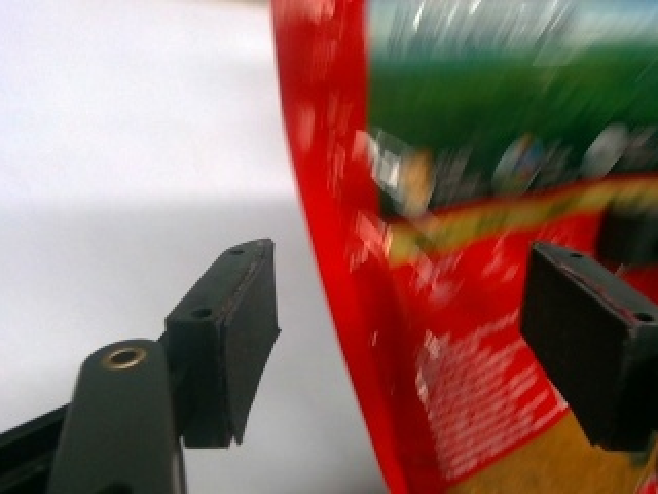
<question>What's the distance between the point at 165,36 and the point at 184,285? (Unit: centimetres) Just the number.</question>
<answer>21.3</answer>
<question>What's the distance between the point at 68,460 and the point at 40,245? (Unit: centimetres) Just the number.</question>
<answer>15.8</answer>
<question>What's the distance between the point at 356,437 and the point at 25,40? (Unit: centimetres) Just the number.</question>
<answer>27.8</answer>
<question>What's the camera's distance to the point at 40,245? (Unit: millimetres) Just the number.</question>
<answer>181</answer>
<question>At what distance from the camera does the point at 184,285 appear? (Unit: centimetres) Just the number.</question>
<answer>19.0</answer>
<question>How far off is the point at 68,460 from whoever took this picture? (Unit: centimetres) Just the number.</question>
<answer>4.9</answer>
